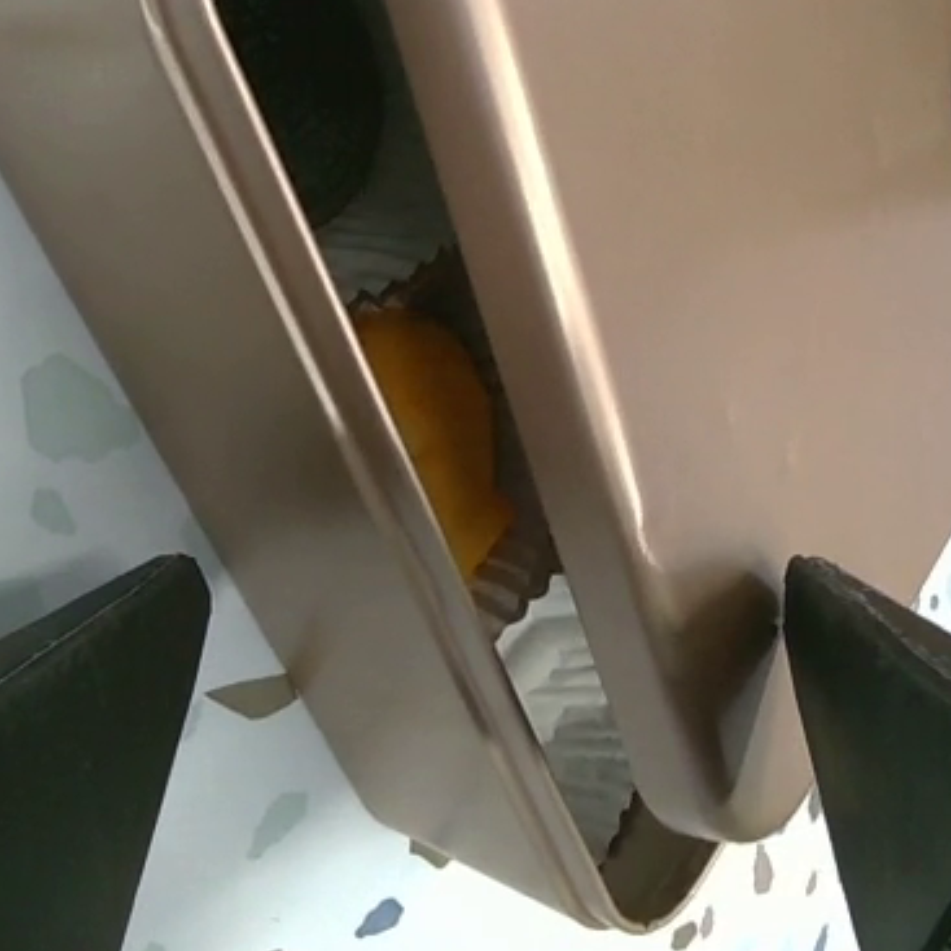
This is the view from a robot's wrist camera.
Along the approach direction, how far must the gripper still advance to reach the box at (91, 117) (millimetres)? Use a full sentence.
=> Projected onto the approach axis, the distance from the fingertips to the box at (91, 117) comes to 24 mm.
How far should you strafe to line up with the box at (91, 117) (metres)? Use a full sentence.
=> The lateral move that lines the hand up with the box at (91, 117) is 0.045 m left.
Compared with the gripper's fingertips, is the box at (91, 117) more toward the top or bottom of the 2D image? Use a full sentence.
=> The box at (91, 117) is closer to the top edge than the gripper's fingertips.
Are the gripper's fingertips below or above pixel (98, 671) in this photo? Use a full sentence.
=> In the photo, the gripper's fingertips are above pixel (98, 671).
